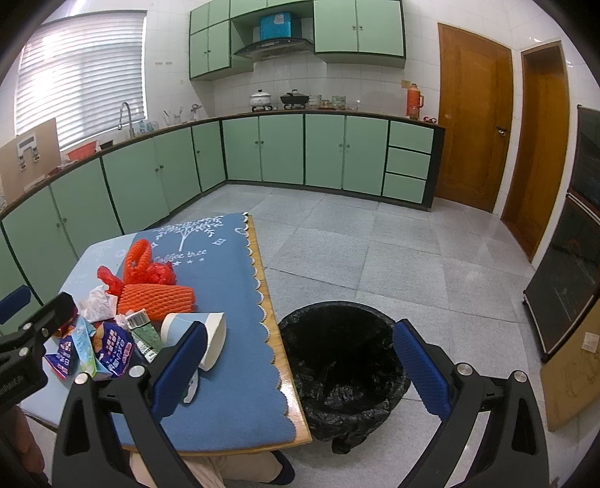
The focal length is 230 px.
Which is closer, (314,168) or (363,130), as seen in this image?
(363,130)

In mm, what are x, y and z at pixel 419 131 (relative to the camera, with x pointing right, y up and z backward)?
(957, 984, -1467)

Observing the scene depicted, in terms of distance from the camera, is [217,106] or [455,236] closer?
[455,236]

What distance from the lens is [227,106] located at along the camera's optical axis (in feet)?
7.987

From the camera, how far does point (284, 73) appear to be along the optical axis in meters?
1.989

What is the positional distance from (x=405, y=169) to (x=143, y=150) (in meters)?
2.113

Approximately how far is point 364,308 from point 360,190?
1.582 m

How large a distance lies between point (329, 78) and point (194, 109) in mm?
1590

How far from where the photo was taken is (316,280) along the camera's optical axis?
45.36 inches

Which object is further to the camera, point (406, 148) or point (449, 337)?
point (406, 148)

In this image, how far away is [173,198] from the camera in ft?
5.755

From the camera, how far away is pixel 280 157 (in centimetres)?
206.3

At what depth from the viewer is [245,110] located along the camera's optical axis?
2395mm

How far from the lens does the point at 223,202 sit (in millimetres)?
2018

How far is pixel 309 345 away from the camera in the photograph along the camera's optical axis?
2.032ft

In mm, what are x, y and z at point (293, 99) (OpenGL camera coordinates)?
(-63, 1503, -1861)

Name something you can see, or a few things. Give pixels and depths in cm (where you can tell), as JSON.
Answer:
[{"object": "dark cabinet", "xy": [574, 263]}, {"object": "black-lined trash bin", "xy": [341, 360], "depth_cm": 65.4}]

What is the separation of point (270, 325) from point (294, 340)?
0.871ft
